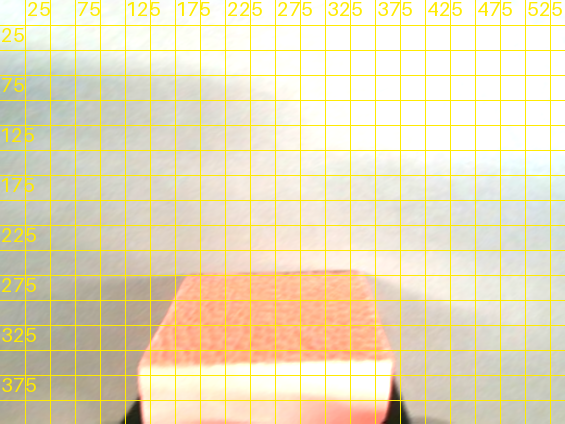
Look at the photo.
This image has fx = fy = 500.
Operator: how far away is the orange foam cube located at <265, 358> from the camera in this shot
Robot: Depth: 117 mm.
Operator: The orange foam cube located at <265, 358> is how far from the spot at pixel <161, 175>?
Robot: Close to 77 mm.
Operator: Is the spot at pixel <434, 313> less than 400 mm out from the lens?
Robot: yes
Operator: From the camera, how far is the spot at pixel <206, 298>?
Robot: Roughly 153 mm.
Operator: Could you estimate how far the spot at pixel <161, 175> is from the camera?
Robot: Somewhere near 167 mm.
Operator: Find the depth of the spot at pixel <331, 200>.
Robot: Somewhere near 169 mm.
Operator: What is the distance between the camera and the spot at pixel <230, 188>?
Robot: About 168 mm.
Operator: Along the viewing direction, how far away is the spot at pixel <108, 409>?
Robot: 187 mm or so.
